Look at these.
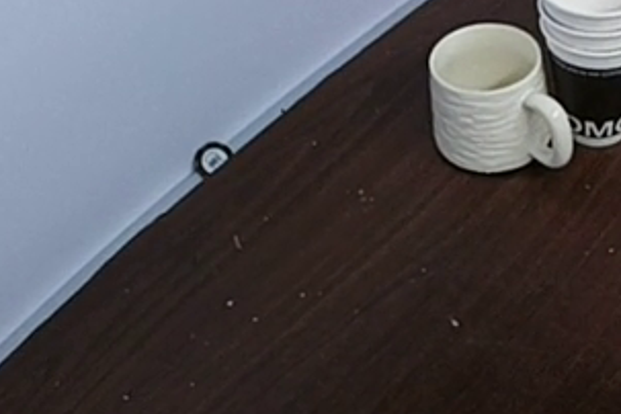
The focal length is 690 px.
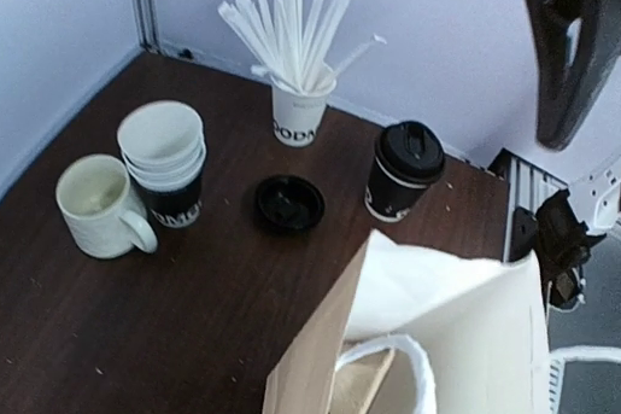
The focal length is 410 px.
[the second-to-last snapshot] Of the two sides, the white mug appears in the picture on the right.
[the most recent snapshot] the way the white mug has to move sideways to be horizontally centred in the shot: right.
